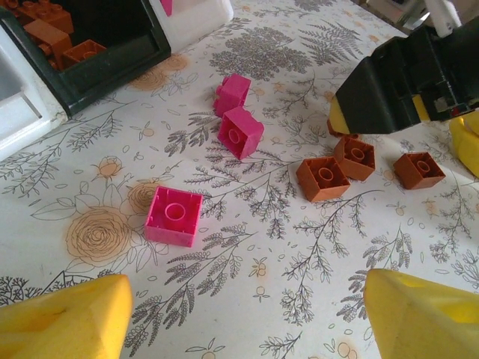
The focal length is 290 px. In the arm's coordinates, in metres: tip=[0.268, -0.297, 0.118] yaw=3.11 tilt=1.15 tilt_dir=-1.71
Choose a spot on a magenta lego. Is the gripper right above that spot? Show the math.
Magenta lego: pixel (175, 215)
Where the gripper would land: (206, 343)
Gap right in the picture ≈ -0.028 m
Gap up in the picture ≈ 0.069 m
Picture right, in the arm's axes = (cos(yaw), sin(yaw)) = (cos(3.11), sin(3.11)) = (-1.000, 0.032)
Picture up, in the arm's axes = (-sin(yaw), cos(yaw)) = (-0.032, -1.000)
Move = gap right * picture right + gap up * picture up = -0.028 * (-1.000, 0.032) + 0.069 * (-0.032, -1.000) = (0.026, -0.070) m
New position = tip + move = (0.268, -0.297) + (0.026, -0.070) = (0.294, -0.367) m
Length of the move = sqrt(0.026^2 + (-0.070)^2) = 0.075 m
Lined up (within 0.02 m)? 0.075 >= 0.02, so no
